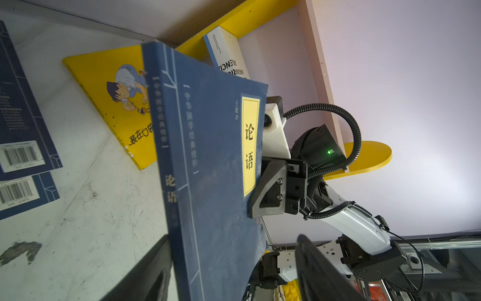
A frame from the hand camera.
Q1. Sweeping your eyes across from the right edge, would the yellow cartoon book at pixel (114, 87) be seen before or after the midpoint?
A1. after

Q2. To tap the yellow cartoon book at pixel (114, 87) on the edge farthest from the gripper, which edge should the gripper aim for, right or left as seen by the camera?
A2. left

